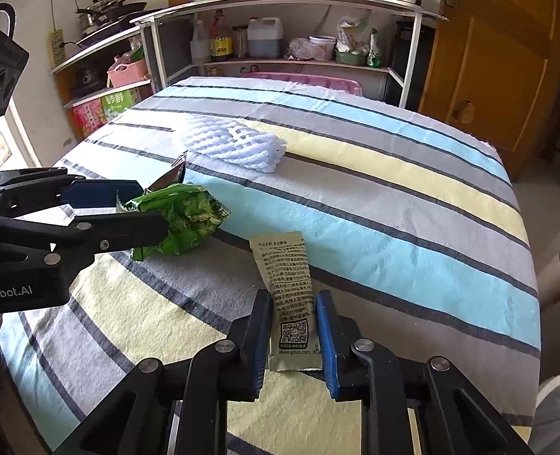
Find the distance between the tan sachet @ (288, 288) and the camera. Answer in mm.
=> 123
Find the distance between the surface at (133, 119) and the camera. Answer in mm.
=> 321
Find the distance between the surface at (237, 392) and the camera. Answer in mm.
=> 63
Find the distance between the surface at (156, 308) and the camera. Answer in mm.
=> 129
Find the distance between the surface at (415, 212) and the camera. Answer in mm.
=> 172
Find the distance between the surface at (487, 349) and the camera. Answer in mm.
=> 99
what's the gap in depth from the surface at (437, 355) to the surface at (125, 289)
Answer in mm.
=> 33
